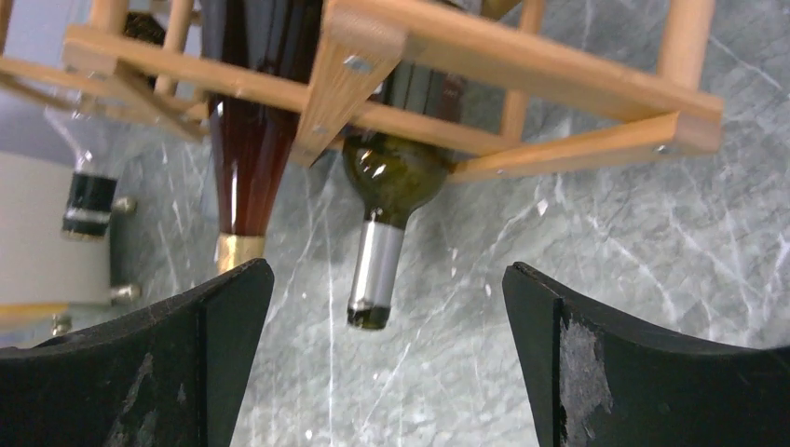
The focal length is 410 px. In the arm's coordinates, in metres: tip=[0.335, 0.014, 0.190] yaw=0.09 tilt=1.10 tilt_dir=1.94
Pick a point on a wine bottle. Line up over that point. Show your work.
Wine bottle: pixel (262, 33)
Where the gripper would land: (511, 279)
Error right in the picture ≈ -0.093 m
Error up in the picture ≈ 0.137 m
Picture right, in the arm's axes = (cos(yaw), sin(yaw)) = (cos(0.09), sin(0.09)) = (0.996, 0.090)
Picture up, in the arm's axes = (-sin(yaw), cos(yaw)) = (-0.090, 0.996)
Move = error right × picture right + error up × picture up = -0.093 × (0.996, 0.090) + 0.137 × (-0.090, 0.996) = (-0.105, 0.128) m
New position = tip + move = (0.335, 0.014) + (-0.105, 0.128) = (0.230, 0.142) m
Distance to move = √((-0.105)² + 0.128²) = 0.166 m
Lined up before moving (within 0.02 m)? 0.166 ≥ 0.02, so no
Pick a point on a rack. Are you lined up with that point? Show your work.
Rack: pixel (379, 33)
Where the gripper would land: (511, 279)
Error right in the picture ≈ 0.028 m (measured in the arm's xy plane; from this camera angle, the point appears left of the landing spot)
Error up in the picture ≈ 0.058 m
Picture right, in the arm's axes = (cos(yaw), sin(yaw)) = (cos(0.09), sin(0.09)) = (0.996, 0.090)
Picture up, in the arm's axes = (-sin(yaw), cos(yaw)) = (-0.090, 0.996)
Move = error right × picture right + error up × picture up = 0.028 × (0.996, 0.090) + 0.058 × (-0.090, 0.996) = (0.023, 0.060) m
New position = tip + move = (0.335, 0.014) + (0.023, 0.060) = (0.358, 0.074) m
Distance to move = √(0.023² + 0.060²) = 0.064 m
Lined up (within 0.02 m)? 0.064 ≥ 0.02, so no
